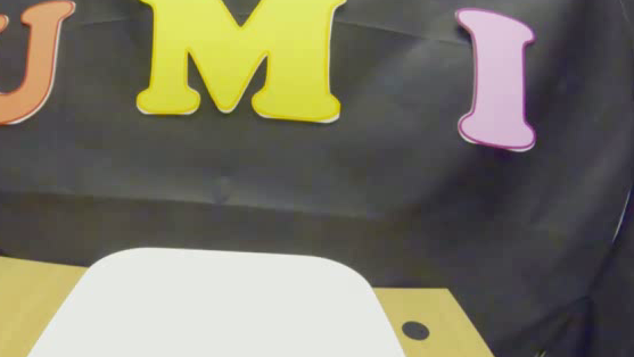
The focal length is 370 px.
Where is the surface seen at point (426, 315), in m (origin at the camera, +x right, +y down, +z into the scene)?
(0.238, 0.298, 0.669)

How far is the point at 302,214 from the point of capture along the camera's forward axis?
65.3 centimetres

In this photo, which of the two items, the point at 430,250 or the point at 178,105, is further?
the point at 430,250

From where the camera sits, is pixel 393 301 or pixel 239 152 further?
pixel 393 301

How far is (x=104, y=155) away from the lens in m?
0.573

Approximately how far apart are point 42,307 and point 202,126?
1.527 ft

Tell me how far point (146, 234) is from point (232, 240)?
169mm

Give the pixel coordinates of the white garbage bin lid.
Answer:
(204, 333)

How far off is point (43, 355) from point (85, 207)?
0.553m

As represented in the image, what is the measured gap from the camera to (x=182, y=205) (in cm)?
61.9

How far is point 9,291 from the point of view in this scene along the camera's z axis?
466mm

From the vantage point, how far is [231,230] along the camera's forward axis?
64.6cm

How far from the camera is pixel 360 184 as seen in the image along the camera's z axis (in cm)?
64.8

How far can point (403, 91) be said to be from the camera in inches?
23.98

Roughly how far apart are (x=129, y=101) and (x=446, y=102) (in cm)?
55.5

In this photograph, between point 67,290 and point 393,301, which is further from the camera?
point 393,301

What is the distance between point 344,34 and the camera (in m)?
0.583

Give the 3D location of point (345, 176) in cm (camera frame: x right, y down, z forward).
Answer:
(5.1, -0.4, 64.2)
